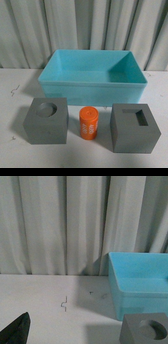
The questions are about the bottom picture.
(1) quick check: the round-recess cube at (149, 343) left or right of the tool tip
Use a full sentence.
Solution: To line up with the round-recess cube at (149, 343), the gripper must shift right.
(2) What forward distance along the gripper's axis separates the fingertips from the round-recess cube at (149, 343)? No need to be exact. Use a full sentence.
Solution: The approach-axis offset between the TCP and the round-recess cube at (149, 343) is 13 cm.
